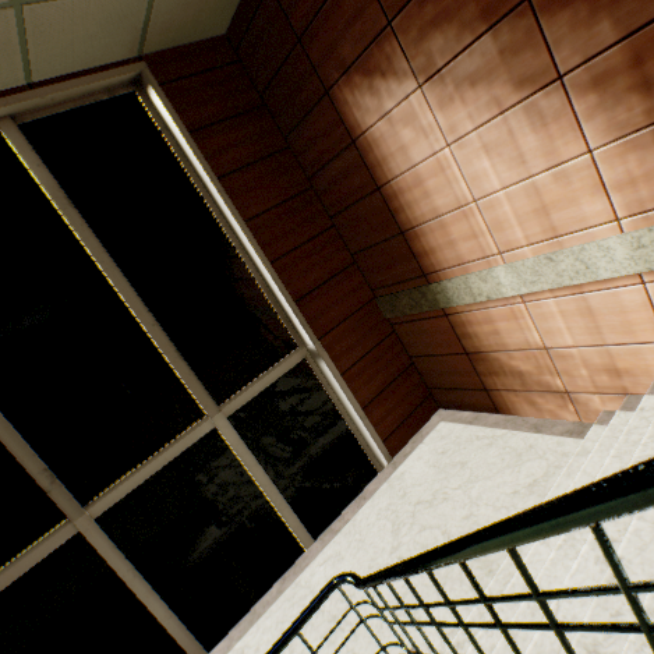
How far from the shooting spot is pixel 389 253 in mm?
4860

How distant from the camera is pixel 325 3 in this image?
3725 mm

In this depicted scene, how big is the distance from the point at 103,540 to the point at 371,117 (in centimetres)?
442

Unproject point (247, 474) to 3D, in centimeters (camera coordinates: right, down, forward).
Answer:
(-81, 155, 477)

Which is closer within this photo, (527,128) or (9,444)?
(527,128)

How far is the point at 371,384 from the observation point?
212 inches

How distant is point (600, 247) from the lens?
304 cm

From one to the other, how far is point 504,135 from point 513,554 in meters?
3.02

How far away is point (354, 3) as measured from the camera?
11.5 feet

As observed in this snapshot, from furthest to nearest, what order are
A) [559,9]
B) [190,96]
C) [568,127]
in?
[190,96] → [568,127] → [559,9]

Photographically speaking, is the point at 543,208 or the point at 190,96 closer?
the point at 543,208

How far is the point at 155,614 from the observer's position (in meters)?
4.20

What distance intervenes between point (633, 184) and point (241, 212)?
3.56 m

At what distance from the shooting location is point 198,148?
184 inches

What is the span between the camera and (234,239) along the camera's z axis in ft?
16.1

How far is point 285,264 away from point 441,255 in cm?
172

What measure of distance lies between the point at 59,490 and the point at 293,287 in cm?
281

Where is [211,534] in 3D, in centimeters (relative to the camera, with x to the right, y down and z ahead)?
(-112, 206, 454)

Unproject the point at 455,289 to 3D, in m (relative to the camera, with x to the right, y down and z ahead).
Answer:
(1.30, -0.38, 4.36)

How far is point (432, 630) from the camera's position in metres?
3.13

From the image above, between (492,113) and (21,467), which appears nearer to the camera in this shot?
(492,113)

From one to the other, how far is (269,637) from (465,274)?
3738 mm

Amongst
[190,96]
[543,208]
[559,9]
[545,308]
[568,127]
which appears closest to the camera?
[559,9]
